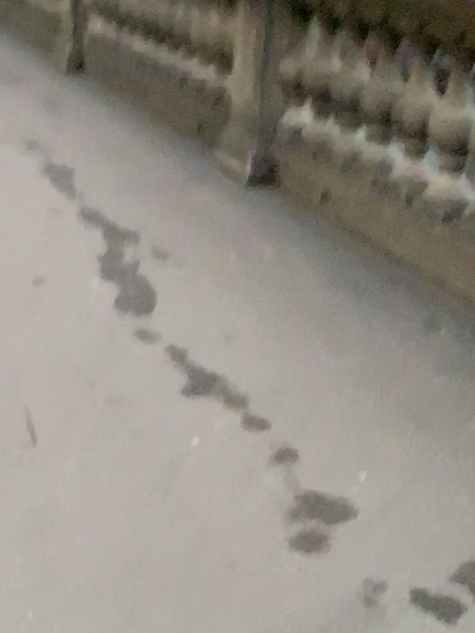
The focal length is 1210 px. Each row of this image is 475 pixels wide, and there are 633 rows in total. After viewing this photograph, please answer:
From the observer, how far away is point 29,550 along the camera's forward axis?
2742mm

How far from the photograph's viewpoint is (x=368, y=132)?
15.8ft

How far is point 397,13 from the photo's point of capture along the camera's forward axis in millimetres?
4731

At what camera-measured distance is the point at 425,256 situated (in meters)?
4.42

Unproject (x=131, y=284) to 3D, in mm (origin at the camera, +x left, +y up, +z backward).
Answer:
(367, 108, -4187)

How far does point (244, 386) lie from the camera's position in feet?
11.7

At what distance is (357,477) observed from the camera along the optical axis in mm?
3127

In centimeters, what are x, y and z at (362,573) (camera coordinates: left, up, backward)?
(-27, -55, -274)

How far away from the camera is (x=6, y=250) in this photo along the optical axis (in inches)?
171

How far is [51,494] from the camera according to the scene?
9.77 ft

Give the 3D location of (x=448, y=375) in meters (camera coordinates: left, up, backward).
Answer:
(-0.62, -0.17, -3.70)

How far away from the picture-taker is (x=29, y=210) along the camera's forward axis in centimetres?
469
